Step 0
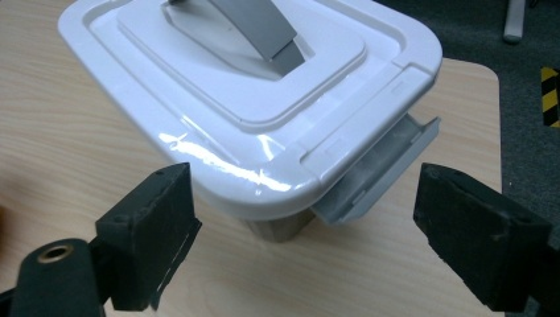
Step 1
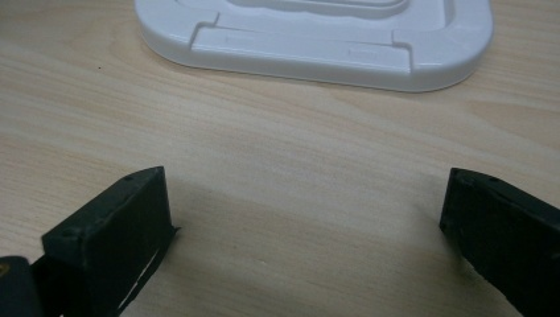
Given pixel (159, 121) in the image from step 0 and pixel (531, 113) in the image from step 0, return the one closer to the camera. Pixel (159, 121) in the image from step 0
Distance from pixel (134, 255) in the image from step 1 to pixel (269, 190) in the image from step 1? 5.1 centimeters
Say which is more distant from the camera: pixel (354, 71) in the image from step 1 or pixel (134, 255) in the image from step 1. Pixel (354, 71) in the image from step 1
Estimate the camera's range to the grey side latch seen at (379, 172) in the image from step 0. 16.2 centimeters
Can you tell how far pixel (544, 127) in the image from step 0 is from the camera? 103.8 centimeters
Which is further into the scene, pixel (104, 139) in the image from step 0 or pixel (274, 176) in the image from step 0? Pixel (104, 139) in the image from step 0
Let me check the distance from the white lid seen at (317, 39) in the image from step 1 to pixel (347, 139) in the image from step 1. 4.7 centimeters
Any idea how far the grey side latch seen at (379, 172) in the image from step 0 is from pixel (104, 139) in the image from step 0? 29.2 centimeters
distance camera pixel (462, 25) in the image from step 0 137.3 centimeters
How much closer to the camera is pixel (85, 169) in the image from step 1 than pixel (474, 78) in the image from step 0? 22.8 centimeters
